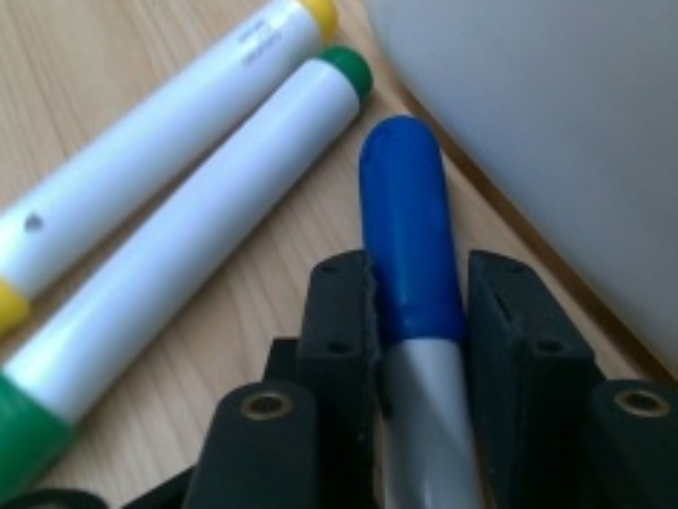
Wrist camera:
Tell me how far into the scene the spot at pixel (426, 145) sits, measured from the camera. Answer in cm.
10.3 cm

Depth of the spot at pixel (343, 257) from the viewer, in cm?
9.2 cm

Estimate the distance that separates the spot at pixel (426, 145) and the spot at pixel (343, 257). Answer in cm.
2.6 cm

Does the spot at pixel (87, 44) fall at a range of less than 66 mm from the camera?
no

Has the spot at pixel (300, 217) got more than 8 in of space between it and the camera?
no

